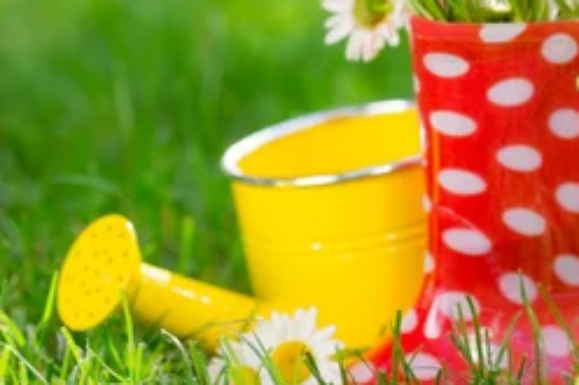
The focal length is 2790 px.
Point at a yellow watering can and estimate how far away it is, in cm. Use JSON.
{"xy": [288, 229], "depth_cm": 121.2}
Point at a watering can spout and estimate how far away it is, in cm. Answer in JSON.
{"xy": [143, 290], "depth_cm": 119.6}
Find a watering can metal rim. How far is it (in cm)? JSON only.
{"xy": [307, 124], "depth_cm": 129.2}
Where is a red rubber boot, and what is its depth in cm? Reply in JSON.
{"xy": [547, 199], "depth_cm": 113.7}
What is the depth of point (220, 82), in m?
1.595
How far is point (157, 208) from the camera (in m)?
1.375
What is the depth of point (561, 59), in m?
1.124
